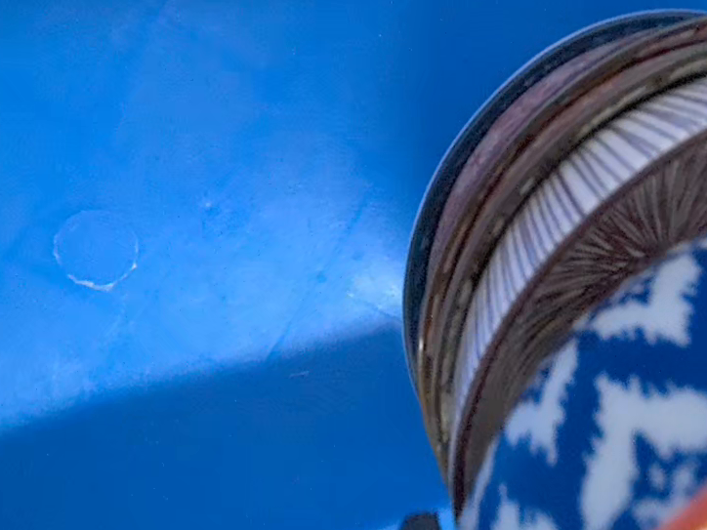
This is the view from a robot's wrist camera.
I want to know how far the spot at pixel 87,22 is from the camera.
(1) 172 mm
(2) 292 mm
(1) 172 mm
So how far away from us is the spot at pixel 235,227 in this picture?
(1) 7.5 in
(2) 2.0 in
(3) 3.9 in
(1) 7.5 in
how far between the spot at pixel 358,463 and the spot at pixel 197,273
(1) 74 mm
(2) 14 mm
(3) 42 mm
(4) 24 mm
(1) 74 mm
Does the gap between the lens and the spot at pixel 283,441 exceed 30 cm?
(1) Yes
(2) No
(2) No
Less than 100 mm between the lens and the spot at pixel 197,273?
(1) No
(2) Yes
(1) No
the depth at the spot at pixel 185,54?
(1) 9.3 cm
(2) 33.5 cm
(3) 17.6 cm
(3) 17.6 cm
